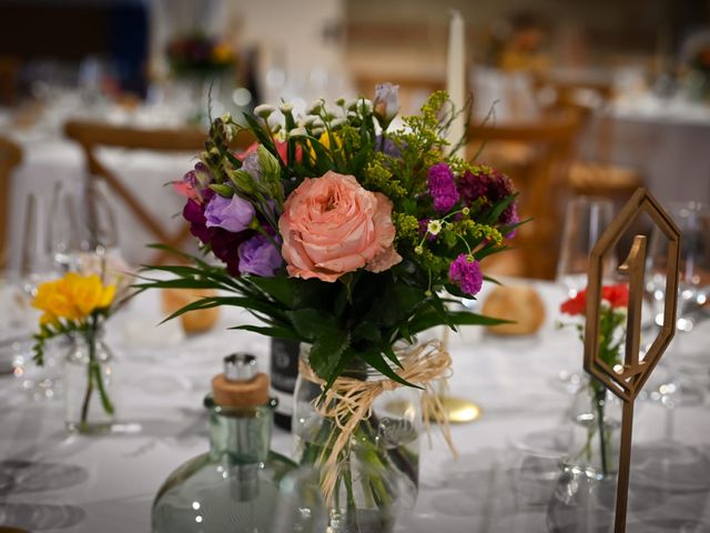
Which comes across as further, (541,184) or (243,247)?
(541,184)

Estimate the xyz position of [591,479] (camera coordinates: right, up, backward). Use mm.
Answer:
(242, -217, -887)

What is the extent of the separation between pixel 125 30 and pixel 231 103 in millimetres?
8513

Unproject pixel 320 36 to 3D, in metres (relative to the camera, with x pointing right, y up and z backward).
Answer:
(-0.31, 2.07, -7.79)

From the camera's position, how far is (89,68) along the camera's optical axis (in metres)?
3.90

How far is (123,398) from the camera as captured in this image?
1111 mm

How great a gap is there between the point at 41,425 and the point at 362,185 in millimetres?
544

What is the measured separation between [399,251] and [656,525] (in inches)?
15.1

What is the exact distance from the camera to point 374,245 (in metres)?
0.67

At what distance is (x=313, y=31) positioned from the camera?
305 inches

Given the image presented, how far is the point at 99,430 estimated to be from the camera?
3.31 feet

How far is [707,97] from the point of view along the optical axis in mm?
5059

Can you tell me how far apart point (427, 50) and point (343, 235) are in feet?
27.8

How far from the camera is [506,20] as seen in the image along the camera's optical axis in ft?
29.1

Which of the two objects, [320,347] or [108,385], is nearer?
[320,347]

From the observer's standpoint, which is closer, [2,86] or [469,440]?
[469,440]

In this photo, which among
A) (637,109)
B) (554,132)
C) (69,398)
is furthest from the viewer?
(637,109)

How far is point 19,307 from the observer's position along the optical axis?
1.29m

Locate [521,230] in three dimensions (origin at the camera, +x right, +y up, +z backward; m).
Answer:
(0.61, 0.13, -3.19)

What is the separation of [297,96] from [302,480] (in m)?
3.03

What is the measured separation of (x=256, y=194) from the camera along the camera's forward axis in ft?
2.29

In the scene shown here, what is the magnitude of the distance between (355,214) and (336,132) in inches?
4.6

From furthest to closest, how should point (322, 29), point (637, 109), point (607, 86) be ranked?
point (322, 29) → point (607, 86) → point (637, 109)
